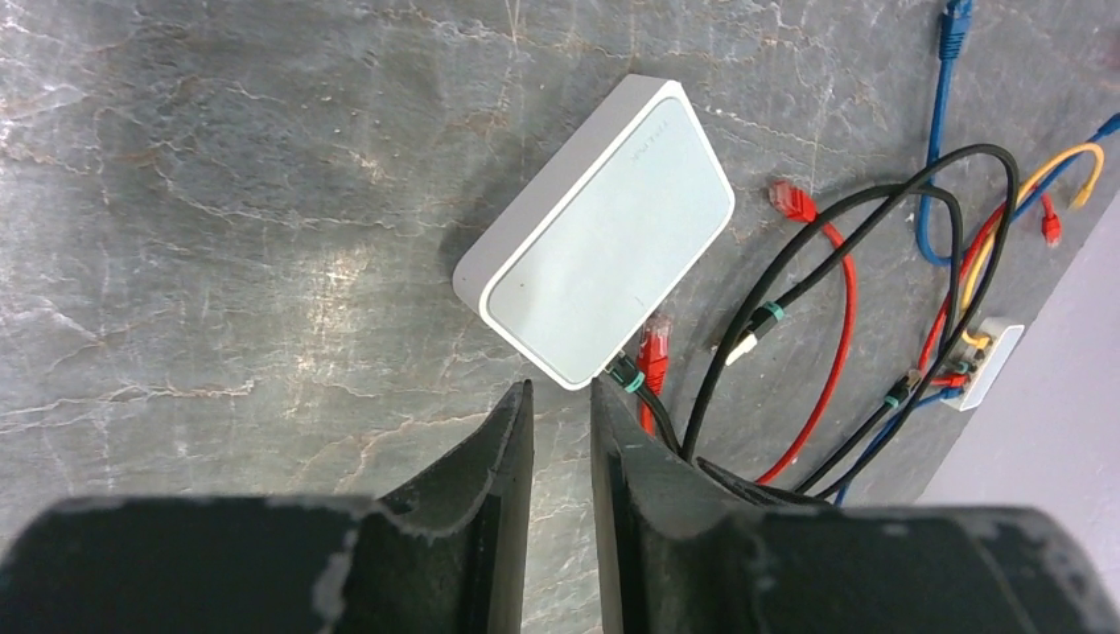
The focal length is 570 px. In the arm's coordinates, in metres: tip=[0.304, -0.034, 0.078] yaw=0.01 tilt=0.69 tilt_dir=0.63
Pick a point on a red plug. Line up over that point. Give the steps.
Red plug: pixel (791, 201)
Spot straight below the gripper: (470, 310)
Gap right in the picture: about 0.175 m
Gap up in the picture: about 0.005 m
Picture right, in the arm's axes = (cos(yaw), sin(yaw)) = (cos(0.01), sin(0.01)) = (1.000, 0.010)
Picture up, in the arm's axes = (-sin(yaw), cos(yaw)) = (-0.010, 1.000)
Move = gap right * picture right + gap up * picture up = 0.175 * (1.000, 0.010) + 0.005 * (-0.010, 1.000) = (0.175, 0.007) m
Goal = tip + move = (0.304, -0.034) + (0.175, 0.007) = (0.479, -0.027) m
Length of the move = sqrt(0.175^2 + 0.007^2) = 0.175 m
Lined up before moving (within 0.02 m)? 0.175 >= 0.02, so no
